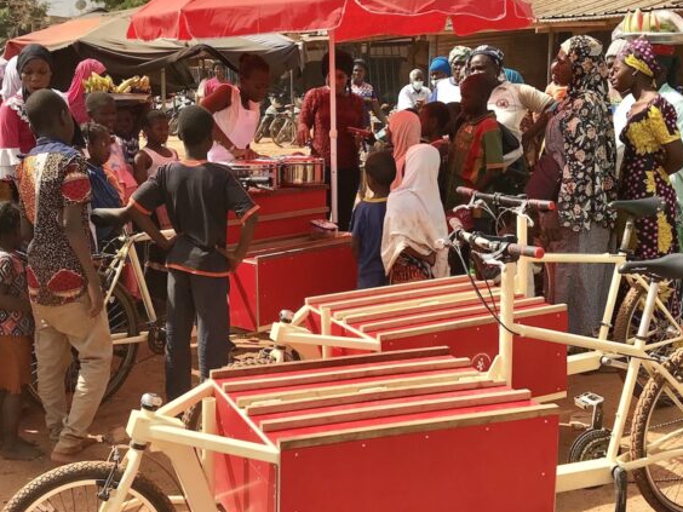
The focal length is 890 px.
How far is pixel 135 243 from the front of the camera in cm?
610

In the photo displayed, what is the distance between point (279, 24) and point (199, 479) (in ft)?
11.2

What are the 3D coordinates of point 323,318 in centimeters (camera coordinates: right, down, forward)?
(-8, 30, 422)

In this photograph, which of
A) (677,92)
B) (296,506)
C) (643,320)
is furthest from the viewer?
(677,92)

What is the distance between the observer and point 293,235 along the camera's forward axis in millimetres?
6819

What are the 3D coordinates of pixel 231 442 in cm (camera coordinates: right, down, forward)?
(-34, 58, 279)

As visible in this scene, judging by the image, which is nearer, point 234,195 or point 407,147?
point 234,195

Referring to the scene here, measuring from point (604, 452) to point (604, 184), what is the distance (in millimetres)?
2075

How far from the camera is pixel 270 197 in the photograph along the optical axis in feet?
21.6

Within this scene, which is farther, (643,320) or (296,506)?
(643,320)

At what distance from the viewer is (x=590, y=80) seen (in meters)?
5.39

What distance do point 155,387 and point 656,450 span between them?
10.9 feet

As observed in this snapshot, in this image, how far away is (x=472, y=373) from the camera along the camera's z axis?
344 centimetres

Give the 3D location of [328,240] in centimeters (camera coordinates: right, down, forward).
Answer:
(-10, -12, 657)

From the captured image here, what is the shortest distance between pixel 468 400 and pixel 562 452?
2.08 metres

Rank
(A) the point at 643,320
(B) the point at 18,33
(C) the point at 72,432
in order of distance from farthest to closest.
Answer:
1. (B) the point at 18,33
2. (C) the point at 72,432
3. (A) the point at 643,320

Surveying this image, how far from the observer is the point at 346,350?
13.3ft

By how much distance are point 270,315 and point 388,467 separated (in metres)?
3.40

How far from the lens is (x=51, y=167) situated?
13.9 ft

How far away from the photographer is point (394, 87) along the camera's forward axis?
26.6 meters

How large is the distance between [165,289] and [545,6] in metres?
13.2

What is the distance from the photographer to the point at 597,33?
17.4 metres
